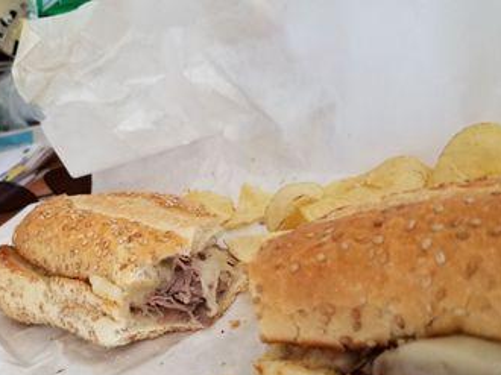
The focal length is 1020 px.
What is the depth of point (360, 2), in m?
0.503
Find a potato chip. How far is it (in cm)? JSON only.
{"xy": [488, 155], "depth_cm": 44.0}
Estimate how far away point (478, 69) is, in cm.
48.2
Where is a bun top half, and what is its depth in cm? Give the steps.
Pixel: (113, 234)
Edges: (12, 240), (220, 228)
Size in pixels = sqrt((220 - 12)^2 + (240 - 228)^2) = 208 px
Physical size: about 10.0 cm
Distance = focal length * physical size / size in pixels = 1020 * 10.0 / 208 = 49.0 cm
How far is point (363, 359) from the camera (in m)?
0.364
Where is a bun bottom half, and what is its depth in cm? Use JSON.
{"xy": [76, 304], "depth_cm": 48.5}
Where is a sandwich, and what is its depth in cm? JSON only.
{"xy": [116, 266], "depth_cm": 46.9}
